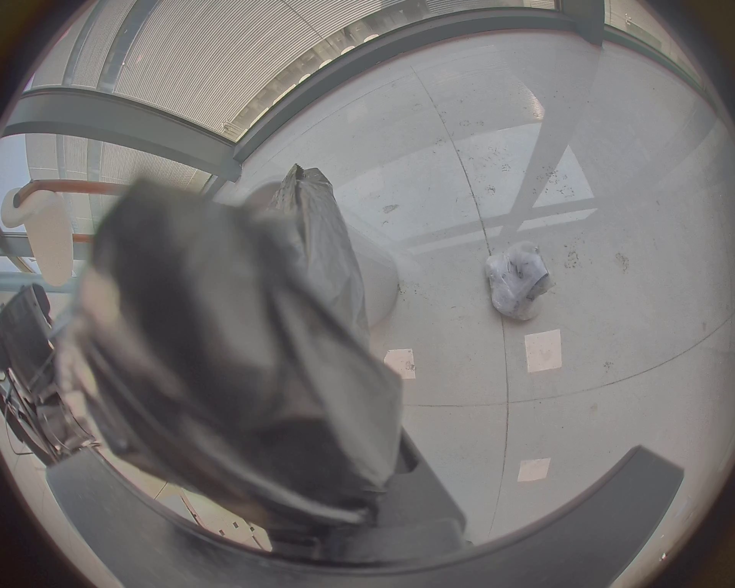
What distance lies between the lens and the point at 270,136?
616mm

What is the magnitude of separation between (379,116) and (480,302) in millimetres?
493

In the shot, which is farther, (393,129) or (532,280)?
(393,129)

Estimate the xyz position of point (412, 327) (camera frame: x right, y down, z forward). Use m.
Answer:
(0.084, 0.059, 0.361)

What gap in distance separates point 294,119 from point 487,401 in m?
0.99

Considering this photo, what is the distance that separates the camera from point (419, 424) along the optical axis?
341 millimetres

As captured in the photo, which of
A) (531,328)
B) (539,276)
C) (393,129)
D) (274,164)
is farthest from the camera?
(274,164)

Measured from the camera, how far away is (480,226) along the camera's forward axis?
1.014 ft

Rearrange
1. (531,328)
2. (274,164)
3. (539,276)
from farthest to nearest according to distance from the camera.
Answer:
(274,164) > (531,328) > (539,276)

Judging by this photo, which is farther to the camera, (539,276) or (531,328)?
(531,328)

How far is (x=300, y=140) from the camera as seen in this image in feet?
1.72

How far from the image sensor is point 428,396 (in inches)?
13.34

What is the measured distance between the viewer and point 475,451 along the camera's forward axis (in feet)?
0.94

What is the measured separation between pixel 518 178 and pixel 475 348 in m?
0.32

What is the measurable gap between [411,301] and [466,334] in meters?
0.12

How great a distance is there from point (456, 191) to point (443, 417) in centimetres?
42.3

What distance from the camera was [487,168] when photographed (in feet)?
0.97

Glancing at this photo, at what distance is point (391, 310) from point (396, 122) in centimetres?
43.6

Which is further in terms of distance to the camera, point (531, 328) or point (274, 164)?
point (274, 164)

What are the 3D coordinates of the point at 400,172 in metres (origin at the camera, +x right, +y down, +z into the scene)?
(0.069, -0.257, 0.375)

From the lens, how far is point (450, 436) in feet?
1.02

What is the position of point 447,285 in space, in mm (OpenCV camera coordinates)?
(141, -18, 335)

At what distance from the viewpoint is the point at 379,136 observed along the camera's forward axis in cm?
39.5
